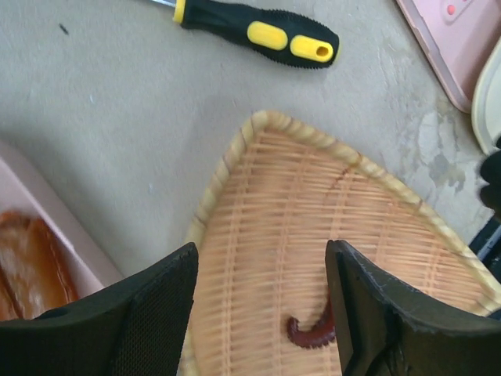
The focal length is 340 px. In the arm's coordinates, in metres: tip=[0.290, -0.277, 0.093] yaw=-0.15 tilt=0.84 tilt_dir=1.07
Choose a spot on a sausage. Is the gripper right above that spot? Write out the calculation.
Sausage: pixel (13, 260)
Spot straight below the gripper: (232, 223)
Offset right in the picture ~ -0.109 m
Offset up in the picture ~ -0.010 m
Picture right, in the arm's axes = (cos(yaw), sin(yaw)) = (cos(-0.15), sin(-0.15)) = (0.989, -0.149)
Picture up, in the arm's axes = (-sin(yaw), cos(yaw)) = (0.149, 0.989)
Move = offset right * picture right + offset up * picture up = -0.109 * (0.989, -0.149) + (-0.010) * (0.149, 0.989) = (-0.109, 0.006) m
Goal = tip + move = (0.290, -0.277) + (-0.109, 0.006) = (0.181, -0.271) m
Distance to move = sqrt((-0.109)**2 + 0.006**2) = 0.109 m
Lined up (within 0.02 m)? 0.109 >= 0.02, so no
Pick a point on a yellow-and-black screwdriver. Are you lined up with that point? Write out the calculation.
Yellow-and-black screwdriver: pixel (290, 38)
Spot straight below the gripper: (232, 223)
Offset right in the picture ~ 0.031 m
Offset up in the picture ~ 0.111 m
Picture right, in the arm's axes = (cos(yaw), sin(yaw)) = (cos(-0.15), sin(-0.15)) = (0.989, -0.149)
Picture up, in the arm's axes = (-sin(yaw), cos(yaw)) = (0.149, 0.989)
Move = offset right * picture right + offset up * picture up = 0.031 * (0.989, -0.149) + 0.111 * (0.149, 0.989) = (0.047, 0.105) m
Goal = tip + move = (0.290, -0.277) + (0.047, 0.105) = (0.337, -0.172) m
Distance to move = sqrt(0.047**2 + 0.105**2) = 0.115 m
Lined up (within 0.02 m)? 0.115 >= 0.02, so no
